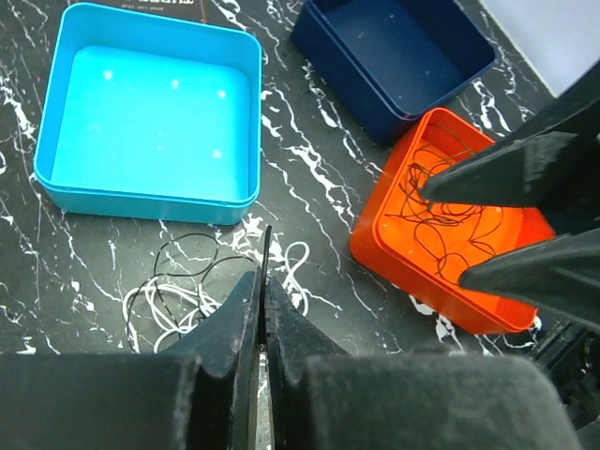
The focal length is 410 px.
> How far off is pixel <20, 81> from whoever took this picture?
Maybe 36.9 cm.
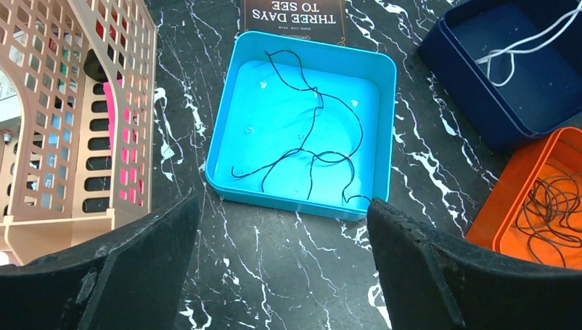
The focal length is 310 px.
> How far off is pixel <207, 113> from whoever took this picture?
Maybe 38.0 cm.
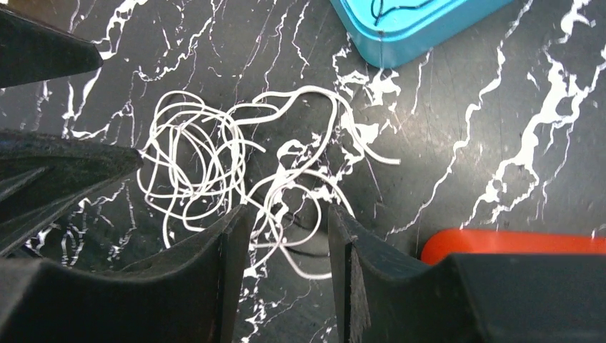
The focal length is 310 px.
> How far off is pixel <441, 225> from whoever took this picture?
Maybe 20.3 cm.
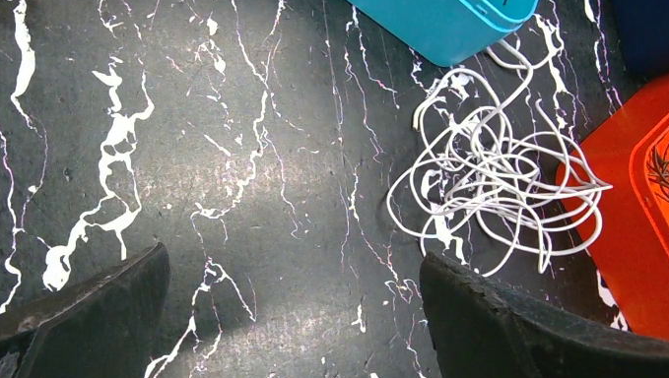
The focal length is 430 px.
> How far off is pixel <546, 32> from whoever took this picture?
Maybe 34.7 cm.
